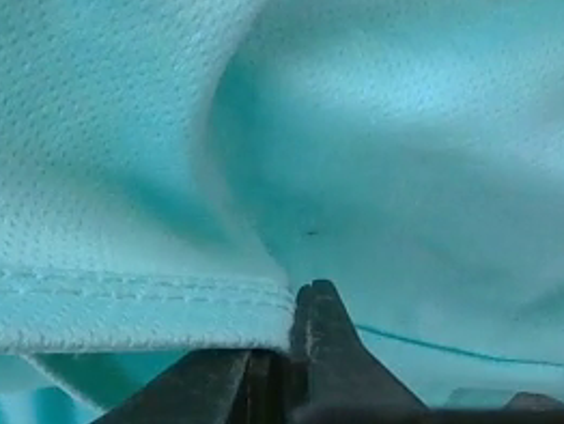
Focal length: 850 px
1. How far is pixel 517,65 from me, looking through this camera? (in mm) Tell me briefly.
From the lens, pixel 517,65 is about 140 millimetres away.
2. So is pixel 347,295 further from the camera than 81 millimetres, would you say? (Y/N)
Y
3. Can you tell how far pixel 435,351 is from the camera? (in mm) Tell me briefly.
The depth of pixel 435,351 is 176 millimetres.
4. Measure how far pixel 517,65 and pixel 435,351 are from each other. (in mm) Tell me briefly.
The Euclidean distance from pixel 517,65 to pixel 435,351 measures 65 millimetres.
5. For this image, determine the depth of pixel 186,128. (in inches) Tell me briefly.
The estimated depth of pixel 186,128 from the camera is 4.4 inches.
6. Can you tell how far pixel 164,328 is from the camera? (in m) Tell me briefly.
The camera is separated from pixel 164,328 by 0.105 metres.
